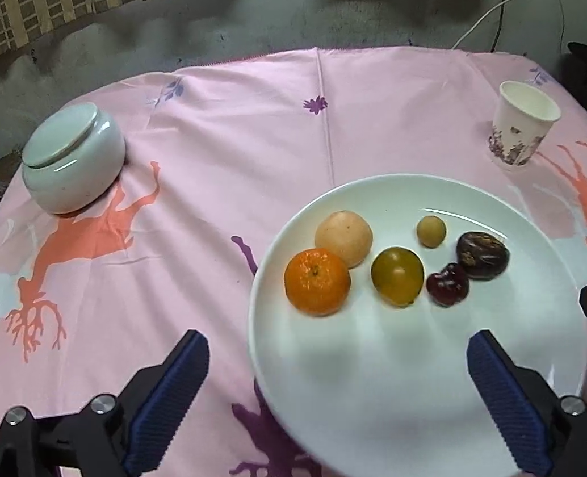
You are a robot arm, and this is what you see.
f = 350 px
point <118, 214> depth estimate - 33.8 centimeters
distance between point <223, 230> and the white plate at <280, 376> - 14.5 centimeters
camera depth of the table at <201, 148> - 38.0 centimeters
